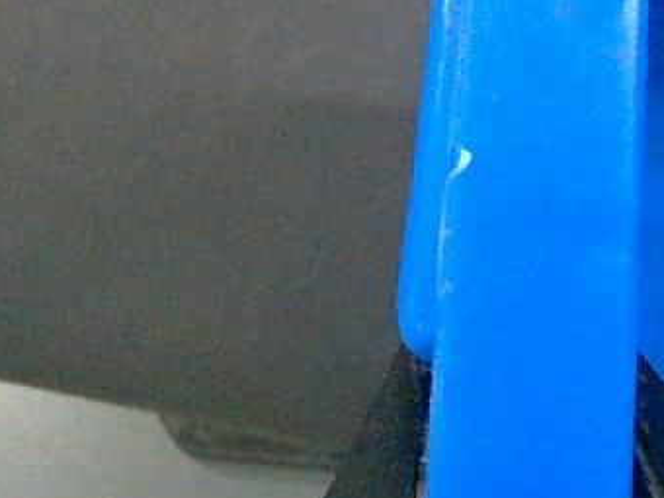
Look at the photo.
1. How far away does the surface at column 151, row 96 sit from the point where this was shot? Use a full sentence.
The scene depth at the surface at column 151, row 96 is 43.7 centimetres.
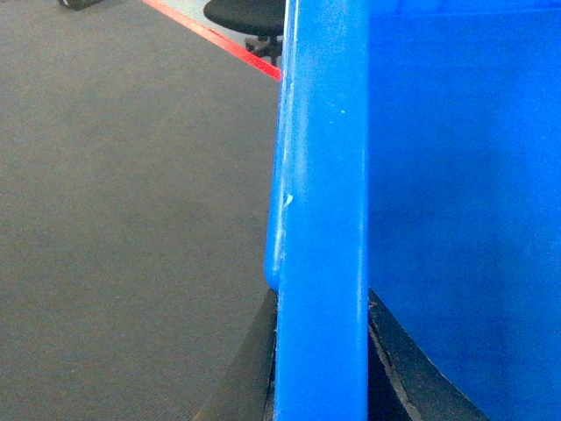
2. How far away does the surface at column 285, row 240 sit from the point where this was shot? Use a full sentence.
The scene depth at the surface at column 285, row 240 is 6.7 centimetres.
